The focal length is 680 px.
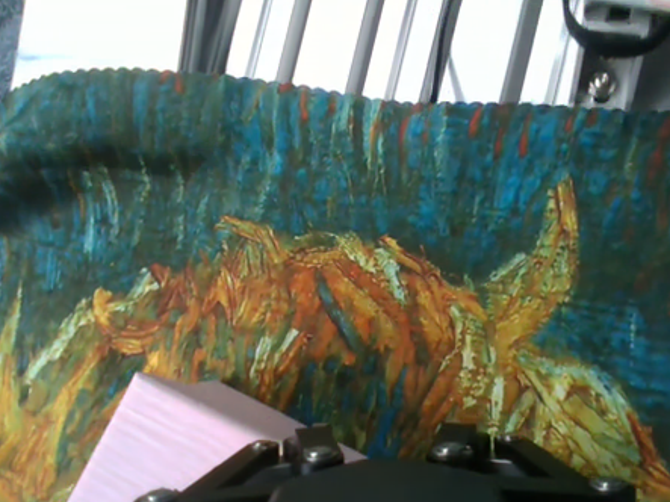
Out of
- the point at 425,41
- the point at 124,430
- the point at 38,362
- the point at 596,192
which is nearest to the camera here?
the point at 124,430

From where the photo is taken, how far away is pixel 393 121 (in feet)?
1.134

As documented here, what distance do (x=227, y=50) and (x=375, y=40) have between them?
0.083 metres

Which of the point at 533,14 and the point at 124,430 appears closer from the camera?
the point at 124,430

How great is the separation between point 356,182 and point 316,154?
26 millimetres

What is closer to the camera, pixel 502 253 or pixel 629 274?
pixel 629 274

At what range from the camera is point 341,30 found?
1.185 feet

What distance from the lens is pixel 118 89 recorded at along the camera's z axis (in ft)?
1.170

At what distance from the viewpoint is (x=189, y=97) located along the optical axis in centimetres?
35.7

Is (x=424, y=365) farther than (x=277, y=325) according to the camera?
No

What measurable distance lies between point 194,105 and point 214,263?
0.082 meters

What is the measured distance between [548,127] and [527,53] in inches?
1.56

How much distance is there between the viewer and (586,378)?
30.1cm

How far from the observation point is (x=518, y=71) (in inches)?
12.95

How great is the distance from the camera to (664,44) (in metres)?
0.307

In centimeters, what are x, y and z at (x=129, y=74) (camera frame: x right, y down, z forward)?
(-10.3, -8.9, 35.6)

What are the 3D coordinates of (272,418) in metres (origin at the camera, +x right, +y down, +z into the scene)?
(-0.028, 0.077, 0.318)

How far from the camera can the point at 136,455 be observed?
28.5cm

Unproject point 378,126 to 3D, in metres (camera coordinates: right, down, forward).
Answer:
(0.022, -0.064, 0.348)

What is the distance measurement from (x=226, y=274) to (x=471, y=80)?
0.528ft

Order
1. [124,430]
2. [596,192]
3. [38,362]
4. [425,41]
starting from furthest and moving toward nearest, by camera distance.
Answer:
[38,362] → [425,41] → [596,192] → [124,430]

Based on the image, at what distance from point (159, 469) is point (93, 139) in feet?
0.560

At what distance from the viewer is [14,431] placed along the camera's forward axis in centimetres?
38.4
